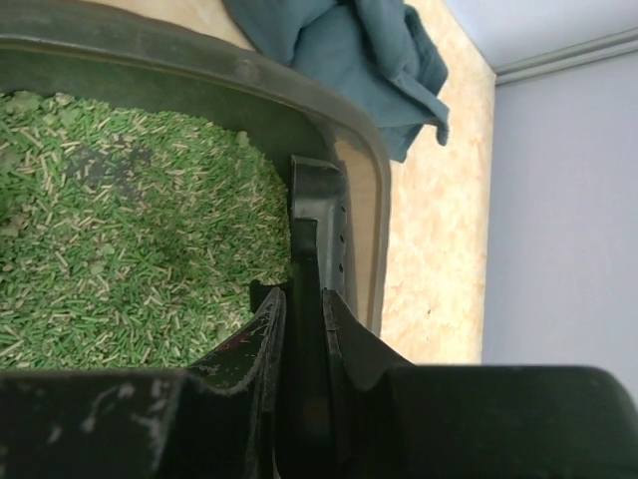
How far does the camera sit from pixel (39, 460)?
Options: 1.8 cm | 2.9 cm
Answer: 2.9 cm
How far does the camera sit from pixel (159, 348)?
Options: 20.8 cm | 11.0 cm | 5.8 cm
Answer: 20.8 cm
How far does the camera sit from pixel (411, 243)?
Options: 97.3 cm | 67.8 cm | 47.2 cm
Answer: 47.2 cm
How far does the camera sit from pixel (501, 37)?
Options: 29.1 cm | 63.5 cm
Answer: 63.5 cm
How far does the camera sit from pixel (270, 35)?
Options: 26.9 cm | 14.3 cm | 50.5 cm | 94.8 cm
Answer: 26.9 cm
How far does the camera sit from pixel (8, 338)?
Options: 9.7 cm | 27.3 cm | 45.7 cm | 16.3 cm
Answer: 16.3 cm
